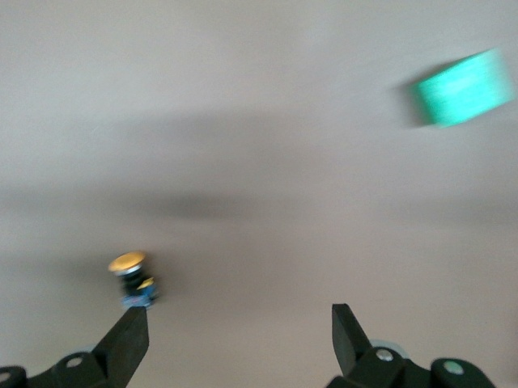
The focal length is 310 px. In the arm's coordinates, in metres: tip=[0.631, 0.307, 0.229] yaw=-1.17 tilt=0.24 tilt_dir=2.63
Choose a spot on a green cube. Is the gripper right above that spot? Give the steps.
Green cube: pixel (475, 85)
Spot straight below the gripper: (285, 196)
Offset right in the image ≈ 0.174 m
Offset up in the image ≈ 0.121 m
Image right, in the arm's axes = (cos(yaw), sin(yaw)) = (cos(-1.17), sin(-1.17)) = (0.390, -0.921)
Image up, in the arm's axes = (-sin(yaw), cos(yaw)) = (0.921, 0.390)
Move = offset right × image right + offset up × image up = 0.174 × (0.390, -0.921) + 0.121 × (0.921, 0.390) = (0.179, -0.113) m
Goal = tip + move = (0.631, 0.307) + (0.179, -0.113) = (0.810, 0.194) m
Distance to move = √(0.179² + (-0.113)²) = 0.212 m
Lined up (within 0.02 m)? 0.212 ≥ 0.02, so no
